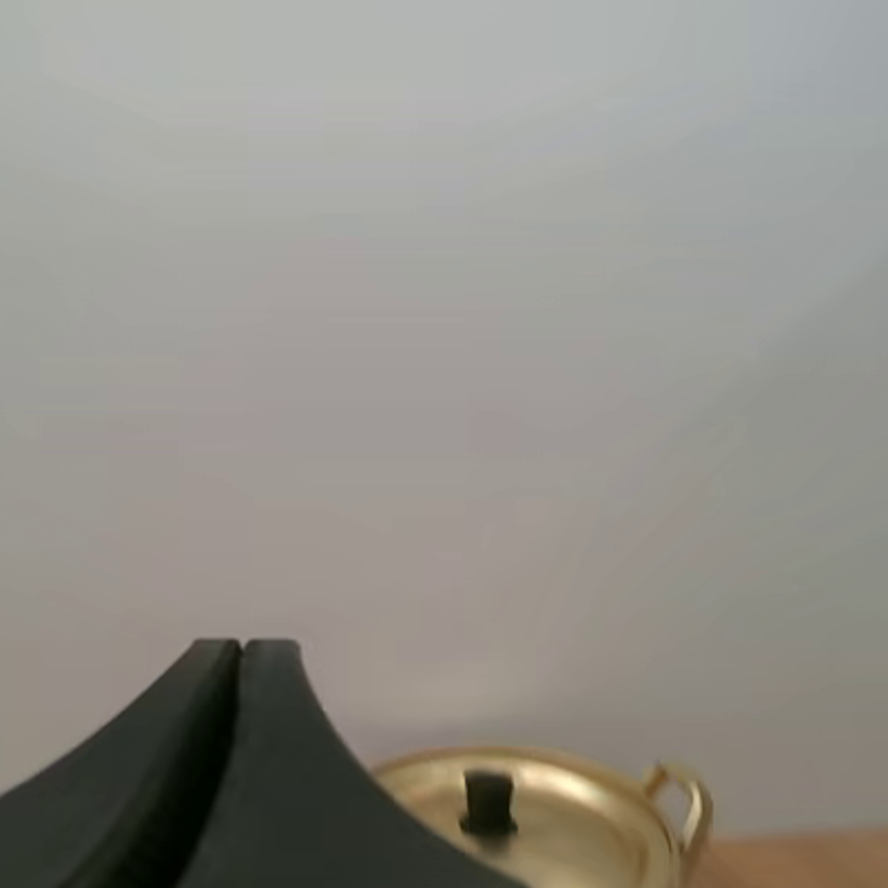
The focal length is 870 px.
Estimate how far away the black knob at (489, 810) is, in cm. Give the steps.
Actual size ≈ 2.9 cm
Edges: (489, 771), (489, 835)
Size in the image = 835 - 771 = 64 px
Distance = focal length × actual size / size in the image = 870 × 2.9 / 64 = 39.4 cm
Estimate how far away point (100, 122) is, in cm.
44.8
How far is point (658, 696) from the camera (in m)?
0.514
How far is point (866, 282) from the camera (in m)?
0.483
